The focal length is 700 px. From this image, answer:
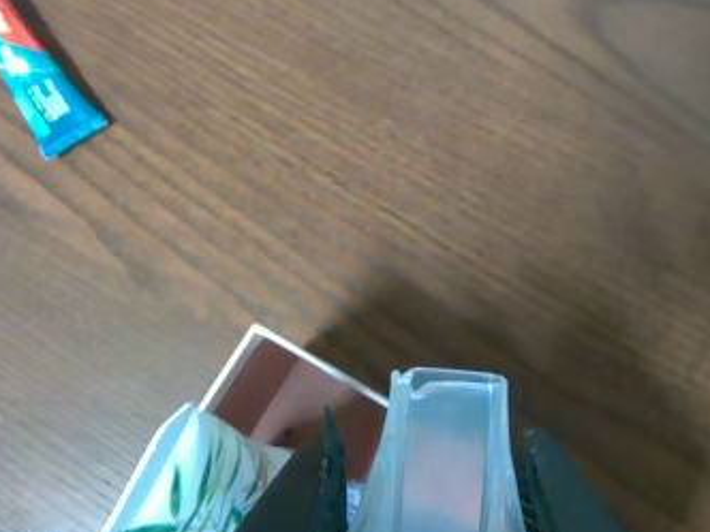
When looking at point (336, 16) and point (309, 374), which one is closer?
point (309, 374)

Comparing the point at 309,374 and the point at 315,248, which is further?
the point at 315,248

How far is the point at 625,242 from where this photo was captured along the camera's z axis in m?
0.33

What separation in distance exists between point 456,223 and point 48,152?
0.673ft

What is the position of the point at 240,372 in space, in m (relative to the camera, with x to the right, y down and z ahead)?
(-0.038, 0.036, 0.242)

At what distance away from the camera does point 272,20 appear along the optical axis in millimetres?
376

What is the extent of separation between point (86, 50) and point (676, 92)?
0.32 m

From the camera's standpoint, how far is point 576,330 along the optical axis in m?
0.32

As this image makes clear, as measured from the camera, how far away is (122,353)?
13.45 inches

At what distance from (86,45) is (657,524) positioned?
1.219 feet

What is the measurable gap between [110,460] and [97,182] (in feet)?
0.44

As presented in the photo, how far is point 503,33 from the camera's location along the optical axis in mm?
362

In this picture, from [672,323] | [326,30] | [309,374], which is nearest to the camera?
[309,374]

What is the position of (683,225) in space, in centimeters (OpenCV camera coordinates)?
(16.4, -2.0, 33.0)

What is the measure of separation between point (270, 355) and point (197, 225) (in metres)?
0.13

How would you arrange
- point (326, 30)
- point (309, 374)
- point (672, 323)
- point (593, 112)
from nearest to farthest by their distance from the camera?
point (309, 374)
point (672, 323)
point (593, 112)
point (326, 30)

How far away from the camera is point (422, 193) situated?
1.135 ft

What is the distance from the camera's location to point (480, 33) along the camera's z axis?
1.192 ft

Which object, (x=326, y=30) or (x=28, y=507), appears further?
(x=326, y=30)

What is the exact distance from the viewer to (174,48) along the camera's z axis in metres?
0.38

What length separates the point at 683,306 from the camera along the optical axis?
1.052ft

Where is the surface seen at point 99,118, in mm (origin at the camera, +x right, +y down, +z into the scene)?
(-127, -75, 362)

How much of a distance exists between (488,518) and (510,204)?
281mm
